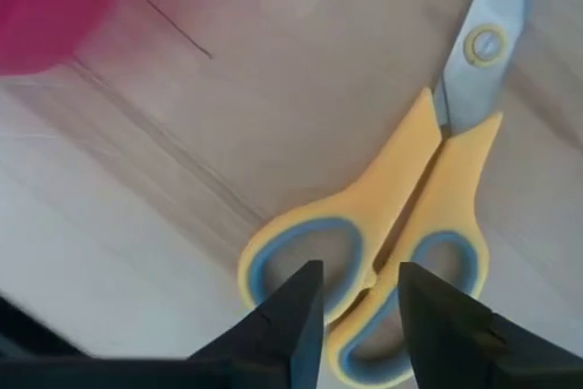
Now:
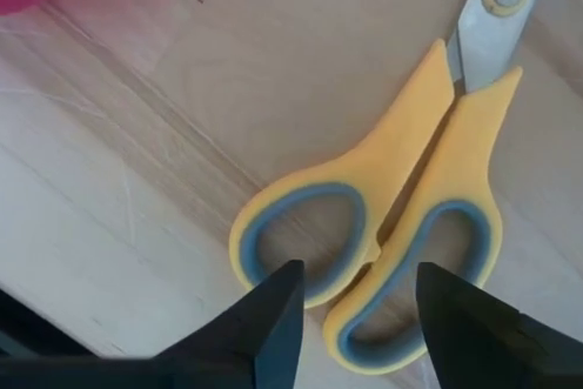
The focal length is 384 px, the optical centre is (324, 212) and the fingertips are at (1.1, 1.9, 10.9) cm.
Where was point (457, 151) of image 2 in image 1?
[445, 187]
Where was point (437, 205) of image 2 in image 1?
[428, 235]
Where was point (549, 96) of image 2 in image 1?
[529, 136]
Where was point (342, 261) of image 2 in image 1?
[342, 287]
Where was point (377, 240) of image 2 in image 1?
[374, 268]
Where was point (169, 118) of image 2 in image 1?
[180, 158]
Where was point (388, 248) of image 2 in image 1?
[383, 275]
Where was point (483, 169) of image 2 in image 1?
[469, 203]
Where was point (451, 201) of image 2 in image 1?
[441, 232]
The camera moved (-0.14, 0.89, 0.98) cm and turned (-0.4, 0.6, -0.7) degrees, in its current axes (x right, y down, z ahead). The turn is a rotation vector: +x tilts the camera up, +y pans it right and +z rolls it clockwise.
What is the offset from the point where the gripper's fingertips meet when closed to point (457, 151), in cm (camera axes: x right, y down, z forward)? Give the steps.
Match in image 1: (445, 187)
Lens distortion: small
Corrected for the turn = (445, 187) rotated by (0.4, -0.6, 0.7) degrees = (441, 186)
Shift in y = 186 − 151 = 35 px
Pixels from centre = 186 − 212 = -26 px
Depth = (focal length × move down − pixels from centre × move ahead) / shift = (384 × 0.89 − (-26) × 0.98) / 35 = (341.76 − (-25.48)) / 35 = 367.24 / 35 = 10.5 cm
Right of the camera = (x − centre x) × depth / focal length = (457 − 324) × 10.5 / 384 = 3.6 cm
Down from the camera = (y − centre y) × depth / focal length = (151 − 212) × 10.5 / 384 = -1.7 cm
From the fingertips = (right, down, depth) − fingertips = (3.6, -1.7, 10.5) − (1.1, 1.9, 10.9) = (2.5, -3.6, -0.4) cm
Is that point where the fingertips would close? no
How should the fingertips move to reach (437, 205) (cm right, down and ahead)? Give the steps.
Match in image 1: (428, 235)
Lens distortion: small
Corrected for the turn = (428, 235) rotated by (0.4, -0.6, 0.7) degrees = (423, 233)
Shift in y = 233 − 205 = 28 px
Pixels from centre = 233 − 212 = 21 px
Depth = (focal length × move down − pixels from centre × move ahead) / shift = (384 × 0.89 − 21 × 0.98) / 28 = (341.76 − 20.58) / 28 = 321.18 / 28 = 11.5 cm
Right of the camera = (x − centre x) × depth / focal length = (437 − 324) × 11.5 / 384 = 3.4 cm
Down from the camera = (y − centre y) × depth / focal length = (205 − 212) × 11.5 / 384 = -0.2 cm
From the fingertips = (right, down, depth) − fingertips = (3.4, -0.2, 11.5) − (1.1, 1.9, 10.9) = (2.3, -2.1, 0.6) cm
Is that point where the fingertips would close? maybe
